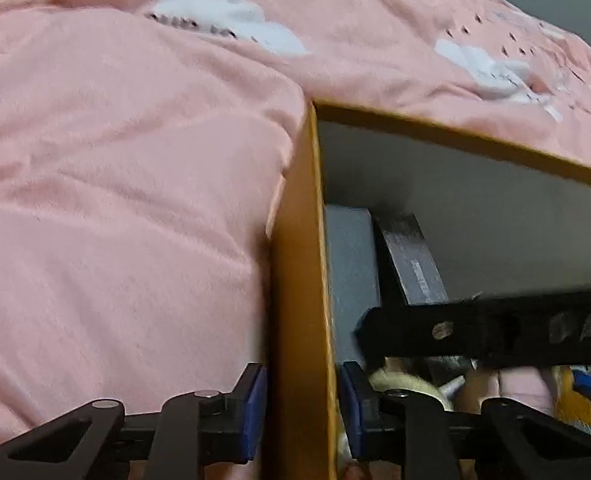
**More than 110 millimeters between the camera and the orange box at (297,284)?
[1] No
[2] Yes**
[2] Yes

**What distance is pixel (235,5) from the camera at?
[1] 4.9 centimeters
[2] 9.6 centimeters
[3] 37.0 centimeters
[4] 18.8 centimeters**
[3] 37.0 centimeters

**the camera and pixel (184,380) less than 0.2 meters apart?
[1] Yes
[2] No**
[1] Yes

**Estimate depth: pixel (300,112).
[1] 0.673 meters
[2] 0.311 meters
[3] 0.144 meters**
[2] 0.311 meters

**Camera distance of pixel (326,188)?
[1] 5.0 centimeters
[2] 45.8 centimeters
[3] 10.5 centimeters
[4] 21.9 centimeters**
[4] 21.9 centimeters

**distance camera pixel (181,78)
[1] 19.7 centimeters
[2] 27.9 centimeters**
[2] 27.9 centimeters

